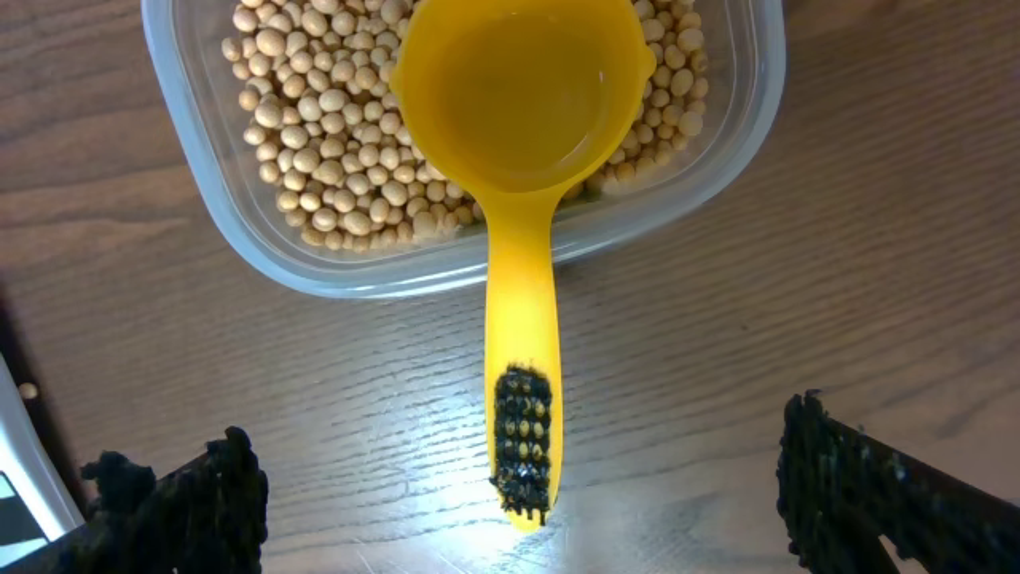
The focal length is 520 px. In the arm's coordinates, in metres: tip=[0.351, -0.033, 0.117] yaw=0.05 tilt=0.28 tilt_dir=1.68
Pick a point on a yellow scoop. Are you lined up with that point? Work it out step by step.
Yellow scoop: pixel (521, 72)
Where the gripper would land: (509, 385)
Error right in the picture ≈ 0.003 m
Error up in the picture ≈ 0.086 m
Picture right, in the arm's axes = (cos(yaw), sin(yaw)) = (cos(0.05), sin(0.05)) = (0.999, 0.050)
Picture up, in the arm's axes = (-sin(yaw), cos(yaw)) = (-0.050, 0.999)
Move = error right * picture right + error up * picture up = 0.003 * (0.999, 0.050) + 0.086 * (-0.050, 0.999) = (-0.001, 0.086) m
New position = tip + move = (0.351, -0.033) + (-0.001, 0.086) = (0.350, 0.053) m
Distance to move = sqrt((-0.001)^2 + 0.086^2) = 0.086 m
Lined up (within 0.02 m)? 0.086 >= 0.02, so no
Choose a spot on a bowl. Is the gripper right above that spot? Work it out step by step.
Bowl: pixel (188, 26)
Where the gripper would land: (509, 385)
Error right in the picture ≈ -0.086 m
Error up in the picture ≈ 0.096 m
Picture right, in the arm's axes = (cos(yaw), sin(yaw)) = (cos(0.05), sin(0.05)) = (0.999, 0.050)
Picture up, in the arm's axes = (-sin(yaw), cos(yaw)) = (-0.050, 0.999)
Move = error right * picture right + error up * picture up = -0.086 * (0.999, 0.050) + 0.096 * (-0.050, 0.999) = (-0.091, 0.092) m
New position = tip + move = (0.351, -0.033) + (-0.091, 0.092) = (0.260, 0.059) m
Distance to move = sqrt((-0.091)^2 + 0.092^2) = 0.129 m
Lined up (within 0.02 m)? 0.129 >= 0.02, so no
